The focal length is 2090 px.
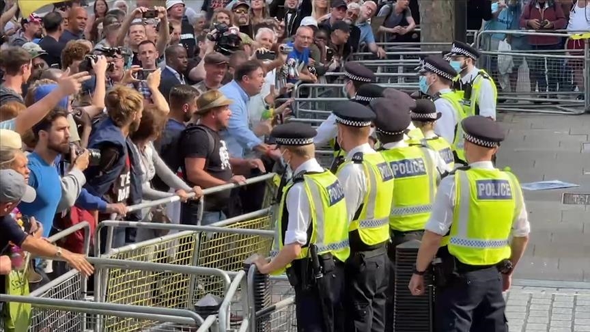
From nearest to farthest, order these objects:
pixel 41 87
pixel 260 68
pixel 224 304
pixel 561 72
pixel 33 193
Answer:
pixel 224 304 → pixel 33 193 → pixel 41 87 → pixel 260 68 → pixel 561 72

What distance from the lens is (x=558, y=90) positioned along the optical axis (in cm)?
3369

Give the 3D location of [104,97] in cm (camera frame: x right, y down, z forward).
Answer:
(-144, -52, 1580)

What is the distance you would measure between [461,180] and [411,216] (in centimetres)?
233

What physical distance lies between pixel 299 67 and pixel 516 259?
1310 centimetres

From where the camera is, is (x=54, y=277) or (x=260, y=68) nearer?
(x=54, y=277)

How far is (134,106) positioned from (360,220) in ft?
7.46

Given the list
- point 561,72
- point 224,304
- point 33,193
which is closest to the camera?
point 224,304

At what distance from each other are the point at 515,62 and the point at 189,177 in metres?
17.6

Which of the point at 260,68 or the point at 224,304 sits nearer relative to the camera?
the point at 224,304

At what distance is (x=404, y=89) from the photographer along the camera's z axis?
89.2 ft

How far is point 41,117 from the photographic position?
12.9 meters

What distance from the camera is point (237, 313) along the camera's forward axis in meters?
12.8

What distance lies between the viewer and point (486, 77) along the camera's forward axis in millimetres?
21566

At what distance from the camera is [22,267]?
11.6 meters

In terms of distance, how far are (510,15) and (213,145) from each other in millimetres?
20632

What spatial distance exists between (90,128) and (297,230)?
3.23 meters

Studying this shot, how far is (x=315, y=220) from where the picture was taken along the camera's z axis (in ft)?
40.7

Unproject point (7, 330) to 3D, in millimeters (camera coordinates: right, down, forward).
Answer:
(-1540, 881, 11230)

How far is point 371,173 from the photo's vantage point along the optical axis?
13.4 meters

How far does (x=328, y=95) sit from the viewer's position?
2657 cm

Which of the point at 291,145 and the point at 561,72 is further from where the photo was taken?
the point at 561,72

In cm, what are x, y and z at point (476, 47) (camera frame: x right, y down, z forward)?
(291, -190, 3354)
